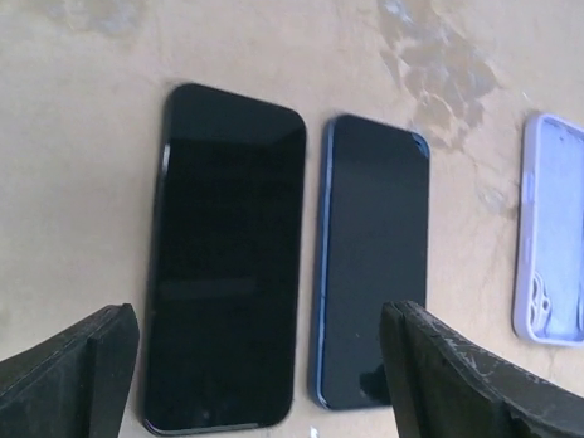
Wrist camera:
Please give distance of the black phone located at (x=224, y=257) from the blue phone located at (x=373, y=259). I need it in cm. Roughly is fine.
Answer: 8
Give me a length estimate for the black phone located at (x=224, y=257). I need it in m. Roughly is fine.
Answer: 0.15
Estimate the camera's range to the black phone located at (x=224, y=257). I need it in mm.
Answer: 235
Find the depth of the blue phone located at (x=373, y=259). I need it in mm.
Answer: 276
